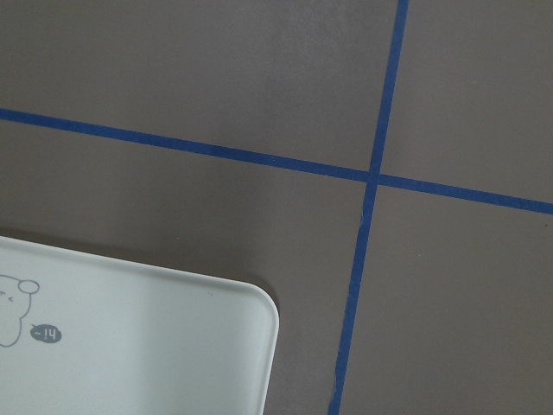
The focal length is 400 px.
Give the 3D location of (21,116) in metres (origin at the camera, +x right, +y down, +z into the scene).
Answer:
(-0.236, -0.083, 0.367)

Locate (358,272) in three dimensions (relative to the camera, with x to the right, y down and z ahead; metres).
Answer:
(0.074, 0.061, 0.363)

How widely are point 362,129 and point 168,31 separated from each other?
20.1 cm

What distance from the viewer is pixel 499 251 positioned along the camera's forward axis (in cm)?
36.4

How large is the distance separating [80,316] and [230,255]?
14.5 centimetres

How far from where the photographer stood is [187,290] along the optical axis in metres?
0.360

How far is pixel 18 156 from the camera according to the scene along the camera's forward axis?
1.201 ft

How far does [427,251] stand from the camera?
1.193 feet

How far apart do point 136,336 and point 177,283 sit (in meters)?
0.060

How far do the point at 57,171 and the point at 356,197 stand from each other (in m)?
0.275

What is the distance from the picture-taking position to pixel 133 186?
365 millimetres

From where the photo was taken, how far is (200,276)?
0.359 meters

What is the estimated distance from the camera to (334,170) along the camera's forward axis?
1.200ft

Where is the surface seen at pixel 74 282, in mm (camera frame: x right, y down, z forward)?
(-183, 69, 360)

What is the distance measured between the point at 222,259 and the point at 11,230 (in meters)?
0.195

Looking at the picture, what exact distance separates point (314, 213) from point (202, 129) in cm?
12.9

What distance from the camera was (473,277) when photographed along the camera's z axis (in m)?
0.363

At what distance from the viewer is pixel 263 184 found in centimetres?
36.5
